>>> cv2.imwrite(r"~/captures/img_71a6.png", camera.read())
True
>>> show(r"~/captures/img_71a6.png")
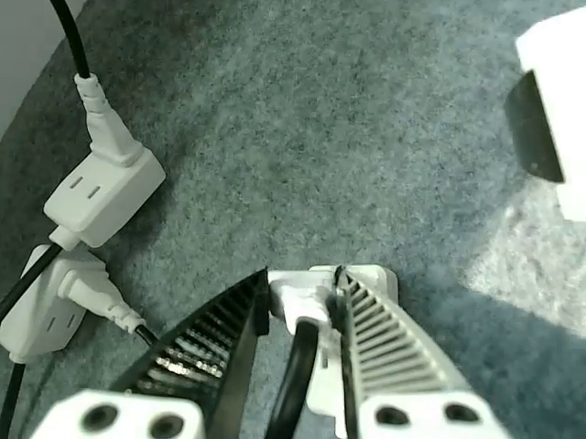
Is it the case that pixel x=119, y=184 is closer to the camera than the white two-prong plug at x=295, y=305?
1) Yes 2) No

2

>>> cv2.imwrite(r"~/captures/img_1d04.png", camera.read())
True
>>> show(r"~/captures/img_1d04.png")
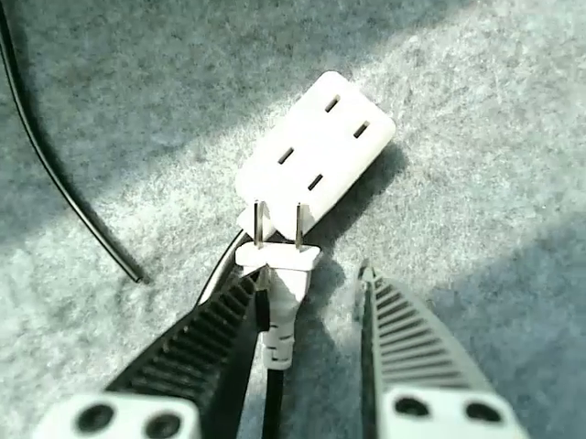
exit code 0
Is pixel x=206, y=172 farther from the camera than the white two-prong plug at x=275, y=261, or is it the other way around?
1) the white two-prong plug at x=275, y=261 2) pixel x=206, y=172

2

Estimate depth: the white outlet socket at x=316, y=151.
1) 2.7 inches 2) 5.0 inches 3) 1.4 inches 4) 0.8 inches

2

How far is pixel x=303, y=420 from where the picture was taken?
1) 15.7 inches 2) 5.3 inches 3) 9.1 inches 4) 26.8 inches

2

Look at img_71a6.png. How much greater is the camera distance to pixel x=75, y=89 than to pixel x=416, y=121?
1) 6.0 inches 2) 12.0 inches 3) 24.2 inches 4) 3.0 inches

4

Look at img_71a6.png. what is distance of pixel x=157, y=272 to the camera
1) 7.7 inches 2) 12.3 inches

1

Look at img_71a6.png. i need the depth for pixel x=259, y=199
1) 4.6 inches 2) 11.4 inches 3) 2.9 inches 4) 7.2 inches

4

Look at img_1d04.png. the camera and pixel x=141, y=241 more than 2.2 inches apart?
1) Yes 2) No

1

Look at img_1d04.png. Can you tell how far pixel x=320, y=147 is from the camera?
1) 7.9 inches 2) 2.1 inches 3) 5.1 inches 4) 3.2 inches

3

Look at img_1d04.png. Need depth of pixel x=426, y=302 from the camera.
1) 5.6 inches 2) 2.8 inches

1

